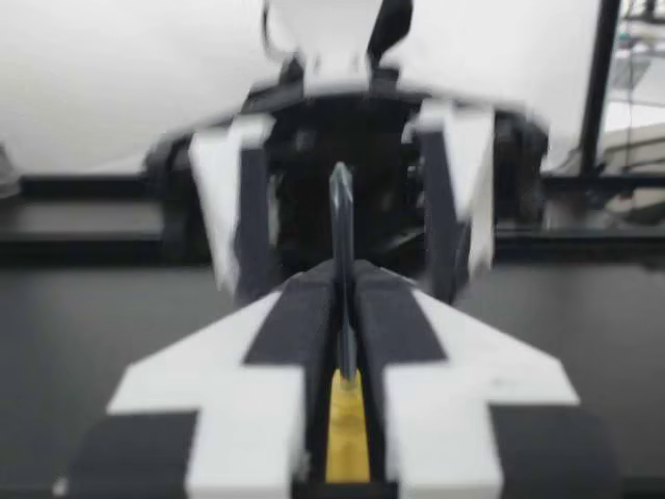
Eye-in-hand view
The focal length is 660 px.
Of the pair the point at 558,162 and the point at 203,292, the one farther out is the point at 558,162.
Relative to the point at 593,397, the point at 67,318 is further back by 9 cm.
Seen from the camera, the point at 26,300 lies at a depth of 57 cm.
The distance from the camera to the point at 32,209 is 74 cm.
